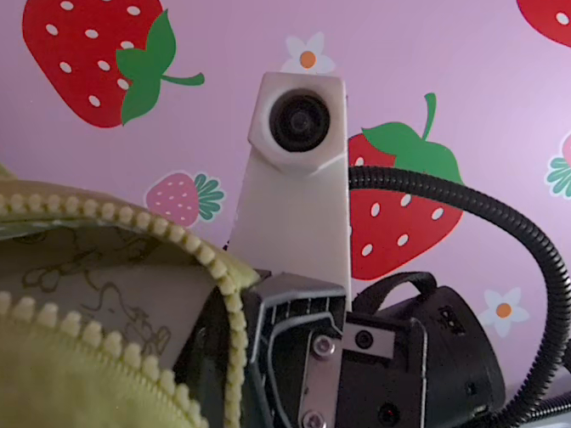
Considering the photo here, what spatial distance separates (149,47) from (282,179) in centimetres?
50.1

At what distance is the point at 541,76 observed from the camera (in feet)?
2.272

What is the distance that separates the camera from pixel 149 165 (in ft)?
2.255

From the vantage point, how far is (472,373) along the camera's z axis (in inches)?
10.38

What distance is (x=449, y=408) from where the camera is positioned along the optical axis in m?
0.262

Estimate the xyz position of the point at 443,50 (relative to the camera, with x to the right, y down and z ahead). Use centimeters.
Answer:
(17.8, -17.8, 67.7)

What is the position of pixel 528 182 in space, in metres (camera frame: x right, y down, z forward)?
(0.283, -0.038, 0.724)

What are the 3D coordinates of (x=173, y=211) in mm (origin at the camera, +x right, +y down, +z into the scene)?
(-144, -3, 704)

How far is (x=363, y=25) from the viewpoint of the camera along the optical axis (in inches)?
26.15

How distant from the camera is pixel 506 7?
670mm

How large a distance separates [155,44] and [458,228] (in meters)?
0.424

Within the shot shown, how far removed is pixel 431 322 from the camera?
27.4 centimetres

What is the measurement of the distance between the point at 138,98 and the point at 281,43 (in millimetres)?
182

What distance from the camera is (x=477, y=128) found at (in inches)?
27.63

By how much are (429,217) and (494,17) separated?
230mm

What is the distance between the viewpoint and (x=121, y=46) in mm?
651
